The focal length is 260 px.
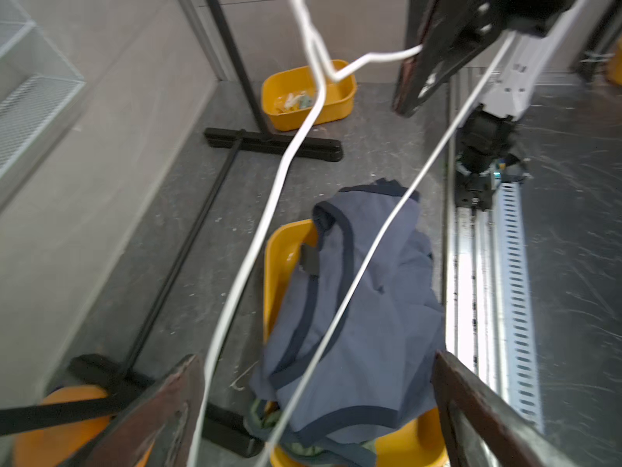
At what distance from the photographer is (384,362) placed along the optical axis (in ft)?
1.023

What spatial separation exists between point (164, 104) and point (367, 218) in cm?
65.5

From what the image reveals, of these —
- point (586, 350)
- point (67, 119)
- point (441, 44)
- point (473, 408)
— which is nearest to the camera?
point (473, 408)

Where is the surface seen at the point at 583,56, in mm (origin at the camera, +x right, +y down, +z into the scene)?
(642, -388, 582)

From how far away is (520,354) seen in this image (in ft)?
1.329

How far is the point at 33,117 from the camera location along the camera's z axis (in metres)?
0.401

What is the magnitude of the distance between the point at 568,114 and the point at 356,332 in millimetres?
689

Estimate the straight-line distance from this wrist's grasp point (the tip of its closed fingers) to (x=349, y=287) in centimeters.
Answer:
24.5

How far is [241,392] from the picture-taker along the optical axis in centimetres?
45.6

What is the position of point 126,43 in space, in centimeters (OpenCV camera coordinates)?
(-42.1, -40.9, 59.2)

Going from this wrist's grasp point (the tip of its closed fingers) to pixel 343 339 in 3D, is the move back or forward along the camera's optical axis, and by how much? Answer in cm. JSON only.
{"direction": "forward", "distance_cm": 22.5}

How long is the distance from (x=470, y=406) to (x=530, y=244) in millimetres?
535

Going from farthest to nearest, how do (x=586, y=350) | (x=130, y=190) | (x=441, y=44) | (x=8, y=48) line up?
(x=130, y=190) > (x=586, y=350) > (x=8, y=48) > (x=441, y=44)

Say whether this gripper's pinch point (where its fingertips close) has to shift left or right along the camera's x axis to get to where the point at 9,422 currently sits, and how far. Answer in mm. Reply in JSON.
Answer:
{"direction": "left", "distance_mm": 299}

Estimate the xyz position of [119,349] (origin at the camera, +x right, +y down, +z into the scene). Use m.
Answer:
(-0.373, 0.210, 0.526)

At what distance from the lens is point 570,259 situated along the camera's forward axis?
1.466ft

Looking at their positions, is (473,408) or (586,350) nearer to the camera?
(473,408)

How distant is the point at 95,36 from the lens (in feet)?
1.757

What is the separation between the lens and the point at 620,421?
353 millimetres

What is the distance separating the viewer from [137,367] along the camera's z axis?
50.4cm

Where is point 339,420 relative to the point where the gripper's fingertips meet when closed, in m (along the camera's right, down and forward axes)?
(0.030, 0.149, 0.202)

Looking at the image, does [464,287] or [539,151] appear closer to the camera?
[464,287]

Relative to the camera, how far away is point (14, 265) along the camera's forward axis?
18.75 inches

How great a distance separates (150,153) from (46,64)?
0.276 m

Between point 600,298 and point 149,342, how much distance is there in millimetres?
794

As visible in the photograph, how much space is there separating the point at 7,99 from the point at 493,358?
0.860 meters

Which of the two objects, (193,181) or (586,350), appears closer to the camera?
(586,350)
